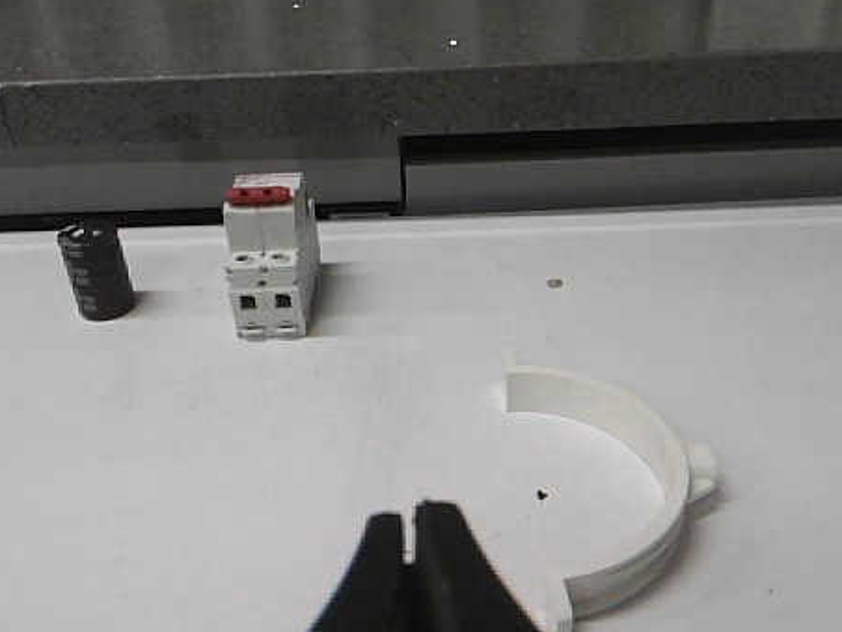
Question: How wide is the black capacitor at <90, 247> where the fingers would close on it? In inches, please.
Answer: 1.1 inches.

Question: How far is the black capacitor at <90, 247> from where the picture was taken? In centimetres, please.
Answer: 46.6 centimetres.

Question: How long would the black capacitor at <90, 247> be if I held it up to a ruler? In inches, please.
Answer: 2.0 inches.

